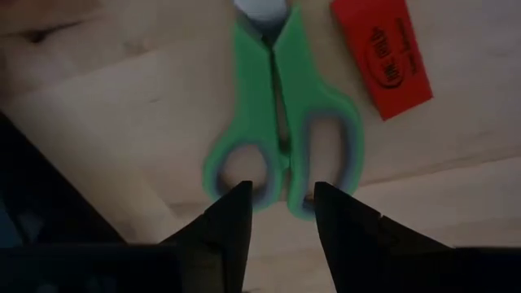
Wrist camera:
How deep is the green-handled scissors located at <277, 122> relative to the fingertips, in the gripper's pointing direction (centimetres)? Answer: 1.9 cm
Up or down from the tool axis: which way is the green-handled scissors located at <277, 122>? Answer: up
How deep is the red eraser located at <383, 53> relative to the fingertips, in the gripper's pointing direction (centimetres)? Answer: 0.8 cm
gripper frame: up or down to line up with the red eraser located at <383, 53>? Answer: up
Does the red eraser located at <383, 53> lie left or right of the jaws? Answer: right
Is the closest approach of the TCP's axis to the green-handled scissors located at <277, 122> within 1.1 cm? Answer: nope
